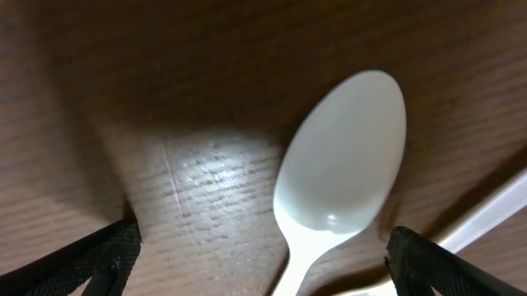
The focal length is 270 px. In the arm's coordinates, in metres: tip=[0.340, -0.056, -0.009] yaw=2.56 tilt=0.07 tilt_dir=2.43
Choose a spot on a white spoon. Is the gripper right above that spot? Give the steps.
White spoon: pixel (341, 163)
Spot straight below the gripper: (259, 235)
Offset right in the picture ~ 0.027 m
Offset up in the picture ~ 0.031 m
Picture right, in the arm's axes = (cos(yaw), sin(yaw)) = (cos(2.56), sin(2.56)) = (-0.836, 0.549)
Picture up, in the arm's axes = (-sin(yaw), cos(yaw)) = (-0.549, -0.836)
Move = offset right * picture right + offset up * picture up = 0.027 * (-0.836, 0.549) + 0.031 * (-0.549, -0.836) = (-0.040, -0.011) m
New position = tip + move = (0.340, -0.056) + (-0.040, -0.011) = (0.300, -0.067) m
Distance to move = sqrt((-0.040)**2 + (-0.011)**2) = 0.041 m
Lined up (within 0.02 m)? 0.041 >= 0.02, so no
